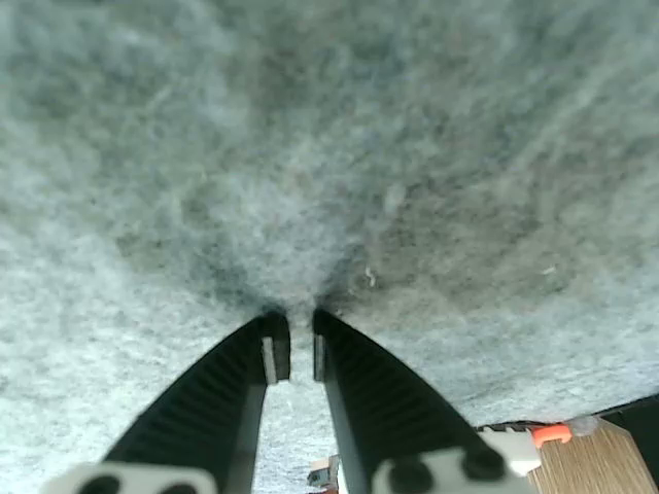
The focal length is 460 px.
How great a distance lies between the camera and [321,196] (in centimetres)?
9.7

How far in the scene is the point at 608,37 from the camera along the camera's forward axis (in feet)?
0.246

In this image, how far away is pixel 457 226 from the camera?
112 mm

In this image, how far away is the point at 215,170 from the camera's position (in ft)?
0.287

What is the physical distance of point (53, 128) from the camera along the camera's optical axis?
7.6cm

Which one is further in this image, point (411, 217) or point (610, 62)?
point (411, 217)

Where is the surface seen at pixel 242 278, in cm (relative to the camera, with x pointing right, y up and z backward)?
(-2.2, -0.8, -11.9)

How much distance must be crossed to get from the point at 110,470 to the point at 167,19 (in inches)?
2.77

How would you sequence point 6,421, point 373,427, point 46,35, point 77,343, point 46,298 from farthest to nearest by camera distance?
point 6,421, point 77,343, point 46,298, point 373,427, point 46,35

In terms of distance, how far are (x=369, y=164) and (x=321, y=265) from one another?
1.41 inches

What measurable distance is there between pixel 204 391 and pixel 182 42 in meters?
0.069

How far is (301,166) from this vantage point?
89 mm

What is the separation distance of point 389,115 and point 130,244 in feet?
0.204

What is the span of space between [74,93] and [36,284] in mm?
59

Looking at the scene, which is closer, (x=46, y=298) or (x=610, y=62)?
(x=610, y=62)

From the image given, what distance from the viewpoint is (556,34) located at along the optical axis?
7.3cm

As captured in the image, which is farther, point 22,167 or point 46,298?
point 46,298

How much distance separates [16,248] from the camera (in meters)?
0.099

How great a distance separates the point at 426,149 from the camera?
0.090m

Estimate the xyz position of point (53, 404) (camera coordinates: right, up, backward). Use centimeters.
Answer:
(-10.5, -6.0, -17.7)

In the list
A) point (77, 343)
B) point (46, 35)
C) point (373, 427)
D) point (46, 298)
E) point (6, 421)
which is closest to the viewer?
point (46, 35)

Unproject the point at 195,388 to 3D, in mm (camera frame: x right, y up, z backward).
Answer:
(-28, -30, -100)

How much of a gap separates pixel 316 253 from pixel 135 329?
61 mm
